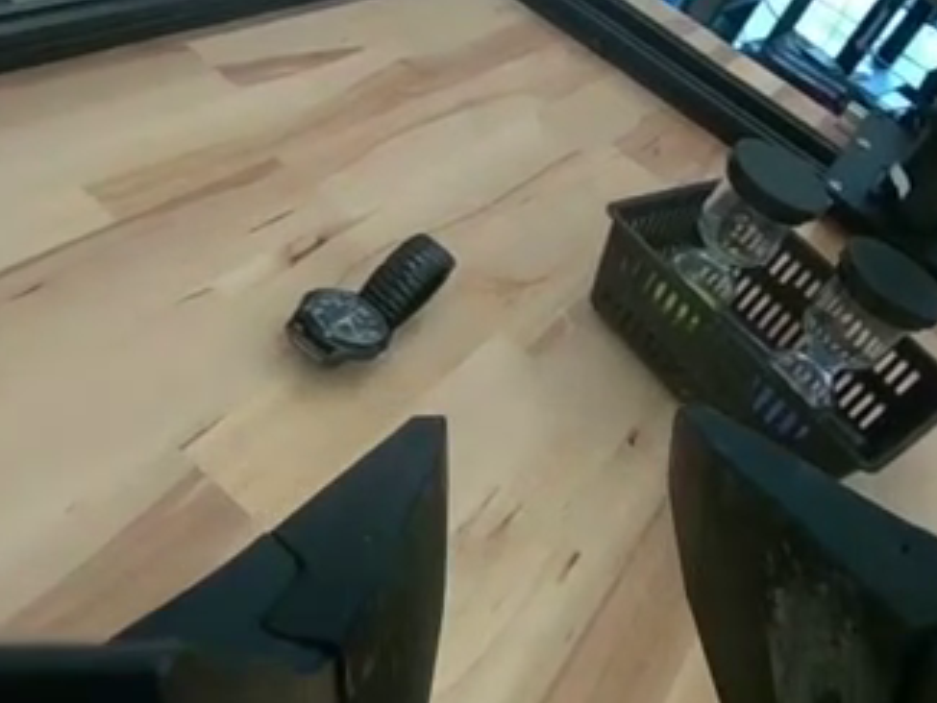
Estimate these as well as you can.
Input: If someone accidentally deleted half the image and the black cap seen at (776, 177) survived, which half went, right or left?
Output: Left.
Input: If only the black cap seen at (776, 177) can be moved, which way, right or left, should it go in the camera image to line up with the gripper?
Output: Left.
